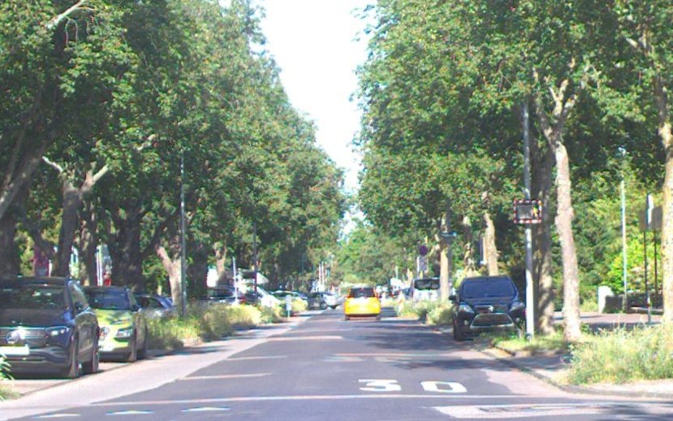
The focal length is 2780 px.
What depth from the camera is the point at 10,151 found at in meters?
53.8

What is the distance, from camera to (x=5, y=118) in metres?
54.0

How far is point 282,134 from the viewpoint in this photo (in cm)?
7897

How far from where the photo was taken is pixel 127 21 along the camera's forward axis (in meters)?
48.3

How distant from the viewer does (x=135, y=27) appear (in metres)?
48.3

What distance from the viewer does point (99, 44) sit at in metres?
48.4

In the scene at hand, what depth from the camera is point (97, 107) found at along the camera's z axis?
2143 inches
